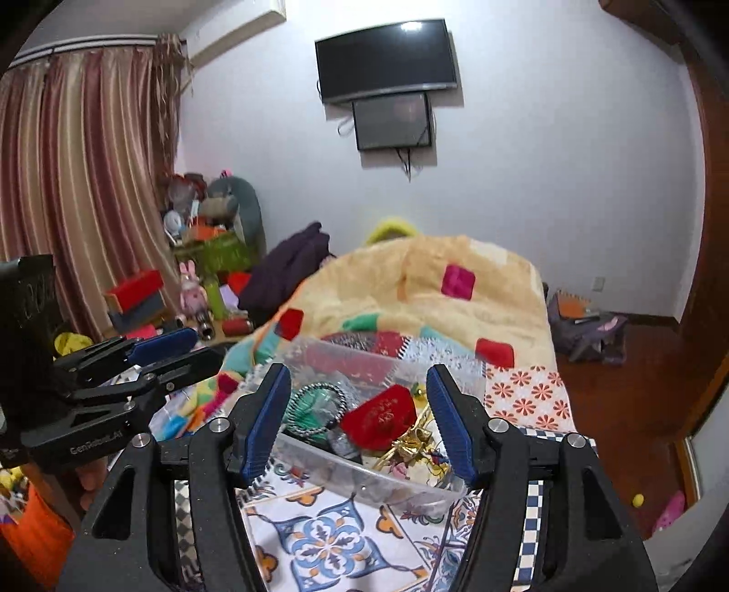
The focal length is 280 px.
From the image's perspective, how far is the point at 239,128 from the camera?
5.015 feet

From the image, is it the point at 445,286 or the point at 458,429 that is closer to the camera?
the point at 458,429

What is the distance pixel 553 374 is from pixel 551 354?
11.7 centimetres

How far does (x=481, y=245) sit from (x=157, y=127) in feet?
7.511

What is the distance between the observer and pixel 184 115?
1.585 m

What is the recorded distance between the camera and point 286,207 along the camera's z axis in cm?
171.1

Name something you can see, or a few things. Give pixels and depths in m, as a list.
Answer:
- quilt [410,292]: 0.724 m

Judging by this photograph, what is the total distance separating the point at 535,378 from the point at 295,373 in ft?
1.378

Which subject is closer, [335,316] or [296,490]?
[296,490]

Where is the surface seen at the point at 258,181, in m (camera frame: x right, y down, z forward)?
(-0.652, -0.803, 1.683)

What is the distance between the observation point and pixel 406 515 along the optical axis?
0.221 m

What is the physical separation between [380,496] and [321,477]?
70mm

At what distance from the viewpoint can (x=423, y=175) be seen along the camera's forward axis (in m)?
1.351

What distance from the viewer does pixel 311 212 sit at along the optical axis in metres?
1.670

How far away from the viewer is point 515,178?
1.175 m

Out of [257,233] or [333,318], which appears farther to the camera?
[257,233]

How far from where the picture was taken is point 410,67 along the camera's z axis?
1010mm

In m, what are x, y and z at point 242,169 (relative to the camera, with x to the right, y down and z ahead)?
(-0.786, -0.916, 1.674)
